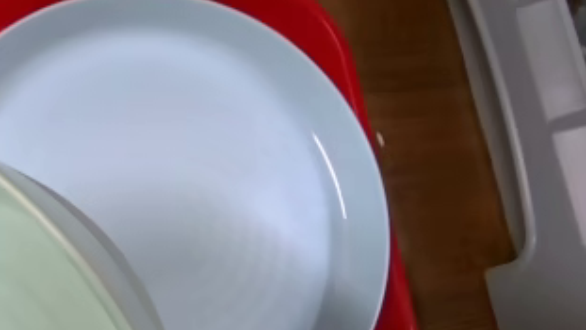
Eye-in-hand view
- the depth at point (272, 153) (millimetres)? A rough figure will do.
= 264
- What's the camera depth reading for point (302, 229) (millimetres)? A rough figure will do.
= 260
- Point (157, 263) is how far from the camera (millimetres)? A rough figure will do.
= 234
